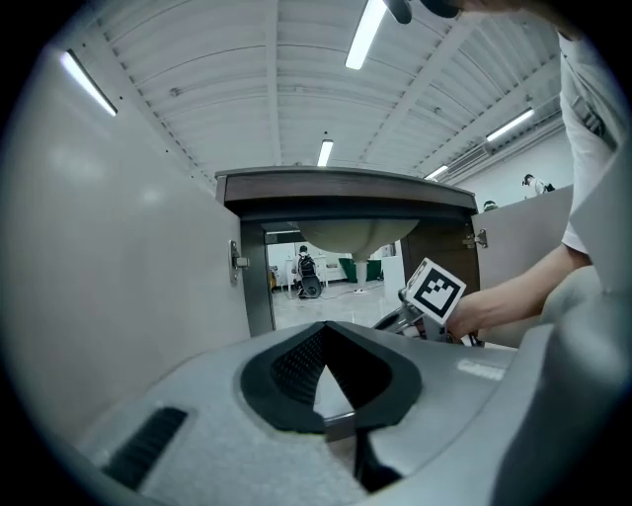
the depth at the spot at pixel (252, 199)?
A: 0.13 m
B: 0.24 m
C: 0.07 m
B
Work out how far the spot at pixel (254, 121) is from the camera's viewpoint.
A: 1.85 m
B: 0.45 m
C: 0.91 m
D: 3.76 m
A
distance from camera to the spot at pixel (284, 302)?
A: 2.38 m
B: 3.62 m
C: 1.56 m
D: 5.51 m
A
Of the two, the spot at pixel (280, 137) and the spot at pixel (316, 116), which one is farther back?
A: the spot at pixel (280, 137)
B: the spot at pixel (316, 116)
A
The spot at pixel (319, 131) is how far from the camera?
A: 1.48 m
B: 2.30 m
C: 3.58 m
B
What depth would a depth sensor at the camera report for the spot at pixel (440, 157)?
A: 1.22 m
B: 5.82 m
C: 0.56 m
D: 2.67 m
D
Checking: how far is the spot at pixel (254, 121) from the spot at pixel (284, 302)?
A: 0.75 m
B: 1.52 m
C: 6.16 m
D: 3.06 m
D
